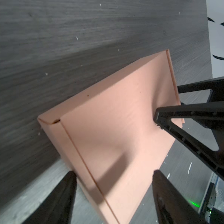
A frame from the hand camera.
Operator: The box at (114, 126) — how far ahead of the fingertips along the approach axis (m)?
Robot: 0.02 m.
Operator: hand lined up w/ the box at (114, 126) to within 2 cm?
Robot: No.
